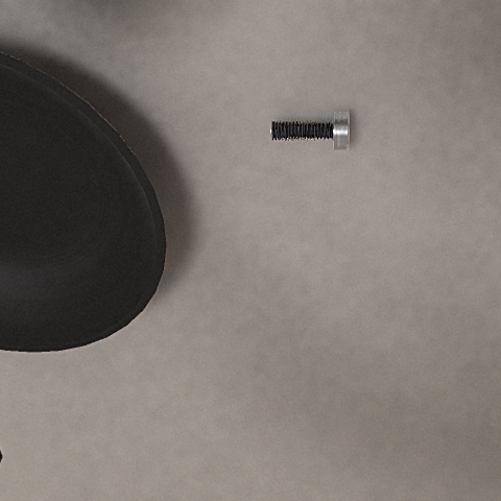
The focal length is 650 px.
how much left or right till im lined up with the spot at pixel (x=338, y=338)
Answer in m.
right 0.016m
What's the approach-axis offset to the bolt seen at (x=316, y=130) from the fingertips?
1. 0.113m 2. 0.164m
1
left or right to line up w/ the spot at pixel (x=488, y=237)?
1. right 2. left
1
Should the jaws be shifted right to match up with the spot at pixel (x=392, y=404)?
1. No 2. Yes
2
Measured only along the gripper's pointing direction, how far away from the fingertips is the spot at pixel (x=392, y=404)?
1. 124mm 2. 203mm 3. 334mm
1
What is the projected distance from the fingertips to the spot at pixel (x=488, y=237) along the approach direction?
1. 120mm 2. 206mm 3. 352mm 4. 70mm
1
